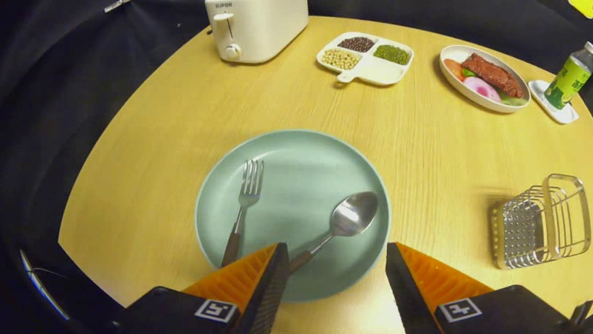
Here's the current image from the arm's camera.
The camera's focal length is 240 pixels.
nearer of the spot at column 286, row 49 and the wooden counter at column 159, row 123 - the wooden counter at column 159, row 123
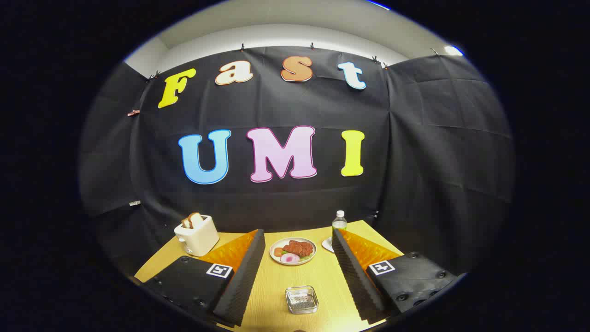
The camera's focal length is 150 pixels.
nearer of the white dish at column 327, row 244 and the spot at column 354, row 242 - the spot at column 354, row 242
